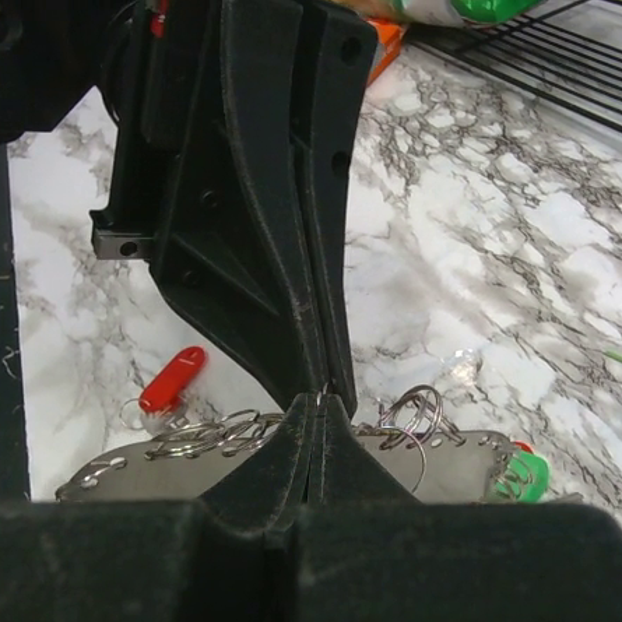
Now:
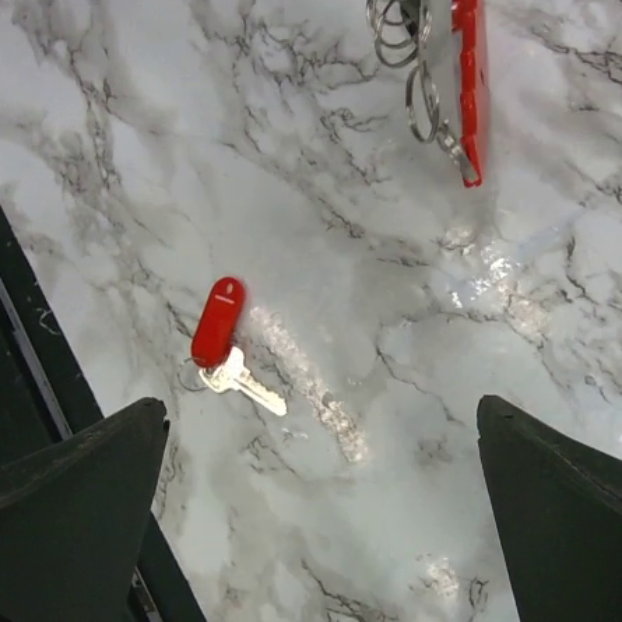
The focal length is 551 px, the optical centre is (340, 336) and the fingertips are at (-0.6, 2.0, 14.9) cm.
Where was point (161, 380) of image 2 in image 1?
[99, 418]
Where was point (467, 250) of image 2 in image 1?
[399, 357]
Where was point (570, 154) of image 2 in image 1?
[484, 308]
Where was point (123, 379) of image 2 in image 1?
[62, 413]
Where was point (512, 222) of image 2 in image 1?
[436, 344]
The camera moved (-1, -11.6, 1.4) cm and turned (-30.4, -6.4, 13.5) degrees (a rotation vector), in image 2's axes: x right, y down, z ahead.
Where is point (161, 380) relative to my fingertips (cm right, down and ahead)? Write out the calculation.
Match in image 1: (99, 418)
Lens distortion: small
Corrected for the turn = (99, 418) rotated by (30.4, 6.4, -13.5) degrees = (153, 169)
Shift in y = 169 - 380 = -211 px
Pixels from centre = 169 - 336 = -167 px
Depth = (focal length * move down - pixels from centre * move ahead) / shift = (551 * (-11.6) - (-167) * 1.4) / (-211) = (-6391.6 - (-233.8)) / (-211) = -6157.8 / (-211) = 29.2 cm
Right of the camera = (x - centre x) * depth / focal length = (161 - 340) * 29.2 / 551 = -9.5 cm
Down from the camera = (y - centre y) * depth / focal length = (380 - 336) * 29.2 / 551 = 2.3 cm
From the fingertips = (right, down, depth) - fingertips = (-9.5, 2.3, 29.2) - (-0.6, 2.0, 14.9) = (-8.9, 0.3, 14.3) cm
If I closed now, would that point be between the fingertips? no
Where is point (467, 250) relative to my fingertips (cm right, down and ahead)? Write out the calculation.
Match in image 1: (399, 357)
Lens distortion: small
Corrected for the turn = (399, 357) rotated by (30.4, 6.4, -13.5) degrees = (441, 14)
Shift in y = 14 - 250 = -236 px
Pixels from centre = 14 - 336 = -322 px
Depth = (focal length * move down - pixels from centre * move ahead) / shift = (551 * (-11.6) - (-322) * 1.4) / (-236) = (-6391.6 - (-450.8)) / (-236) = -5940.8 / (-236) = 25.2 cm
Right of the camera = (x - centre x) * depth / focal length = (467 - 340) * 25.2 / 551 = 5.8 cm
Down from the camera = (y - centre y) * depth / focal length = (250 - 336) * 25.2 / 551 = -3.9 cm
From the fingertips = (right, down, depth) - fingertips = (5.8, -3.9, 25.2) - (-0.6, 2.0, 14.9) = (6.4, -5.9, 10.3) cm
If I closed now, would that point be between the fingertips? no
